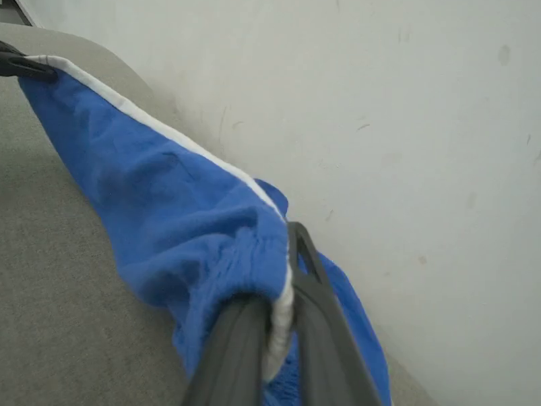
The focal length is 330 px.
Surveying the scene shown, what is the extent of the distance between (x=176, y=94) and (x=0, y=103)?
377 millimetres

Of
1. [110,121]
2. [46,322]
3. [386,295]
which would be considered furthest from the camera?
[386,295]

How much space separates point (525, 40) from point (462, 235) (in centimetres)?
19.4

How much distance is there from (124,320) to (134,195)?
0.08m

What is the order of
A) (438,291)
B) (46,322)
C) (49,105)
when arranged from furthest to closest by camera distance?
(438,291) → (49,105) → (46,322)

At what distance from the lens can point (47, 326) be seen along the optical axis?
0.650 ft

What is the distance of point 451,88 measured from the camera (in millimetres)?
321

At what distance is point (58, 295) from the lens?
0.699 ft

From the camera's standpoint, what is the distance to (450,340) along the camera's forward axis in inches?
15.09

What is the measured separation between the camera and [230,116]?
56.7 centimetres

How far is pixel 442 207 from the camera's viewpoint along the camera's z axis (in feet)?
1.17

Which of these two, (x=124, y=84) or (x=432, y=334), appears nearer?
(x=432, y=334)

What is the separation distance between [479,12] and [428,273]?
0.28 metres

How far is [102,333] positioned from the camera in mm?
209

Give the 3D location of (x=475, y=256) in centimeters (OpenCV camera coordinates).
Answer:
(21.8, 5.7, 34.3)

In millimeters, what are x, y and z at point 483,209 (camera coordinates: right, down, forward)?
(217, 7, 328)

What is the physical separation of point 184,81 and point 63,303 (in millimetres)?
524

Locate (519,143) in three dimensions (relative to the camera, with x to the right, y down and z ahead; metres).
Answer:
(0.231, -0.054, 0.293)

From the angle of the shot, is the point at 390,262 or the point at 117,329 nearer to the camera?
the point at 117,329

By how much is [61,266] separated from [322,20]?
383 mm

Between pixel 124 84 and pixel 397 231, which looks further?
pixel 124 84

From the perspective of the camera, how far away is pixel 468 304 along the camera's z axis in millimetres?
360

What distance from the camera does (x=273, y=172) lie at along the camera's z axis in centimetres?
52.4
